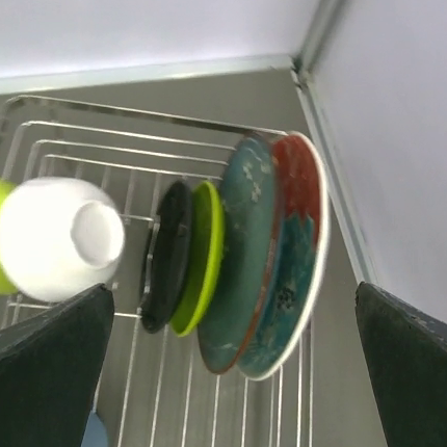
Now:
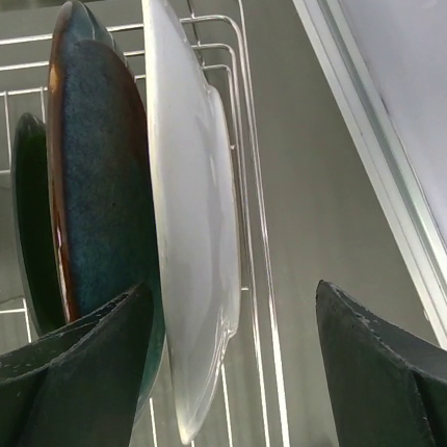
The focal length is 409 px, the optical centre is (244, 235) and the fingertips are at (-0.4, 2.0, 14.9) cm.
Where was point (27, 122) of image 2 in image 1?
[184, 185]
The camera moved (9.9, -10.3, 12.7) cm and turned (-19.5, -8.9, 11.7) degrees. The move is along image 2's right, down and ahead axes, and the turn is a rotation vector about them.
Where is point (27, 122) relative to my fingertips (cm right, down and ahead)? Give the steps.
In image 1: (184, 185)
Lens distortion: small
With the camera's turn undone = (184, 185) rotated by (19.5, 8.9, -11.7) degrees = (220, 42)
Disparity in x = 220 - 27 = 193 px
Pixels from centre = 220 - 244 = -24 px
Depth = (focal length * move right - pixels from centre * move ahead) / disparity = (409 * 9.9 - (-24) * 12.7) / 193 = (4049.1 - (-304.8)) / 193 = 4353.9 / 193 = 22.6 cm
Right of the camera = (x - centre x) * depth / focal length = (27 - 244) * 22.6 / 409 = -12.0 cm
Down from the camera = (y - centre y) * depth / focal length = (122 - 235) * 22.6 / 409 = -6.2 cm
From the fingertips = (right, down, depth) - fingertips = (-12.0, -6.2, 22.6) - (-0.4, 2.0, 14.9) = (-11.6, -8.2, 7.7) cm
Between the fingers? no
